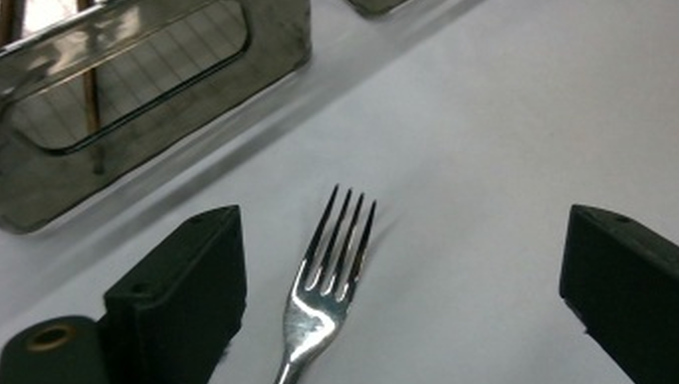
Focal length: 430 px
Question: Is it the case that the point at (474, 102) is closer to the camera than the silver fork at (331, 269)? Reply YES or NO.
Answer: NO.

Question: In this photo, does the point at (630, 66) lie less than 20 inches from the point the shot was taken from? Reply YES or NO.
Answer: YES.

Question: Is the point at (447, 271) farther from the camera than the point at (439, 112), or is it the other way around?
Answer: The point at (439, 112).

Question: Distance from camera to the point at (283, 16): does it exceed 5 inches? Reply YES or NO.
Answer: YES.

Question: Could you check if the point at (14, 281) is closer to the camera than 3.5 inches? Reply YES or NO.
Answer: NO.

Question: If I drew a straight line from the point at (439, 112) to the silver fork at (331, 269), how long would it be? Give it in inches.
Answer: 3.6 inches.

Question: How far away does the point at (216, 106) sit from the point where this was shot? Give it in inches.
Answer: 7.5 inches.

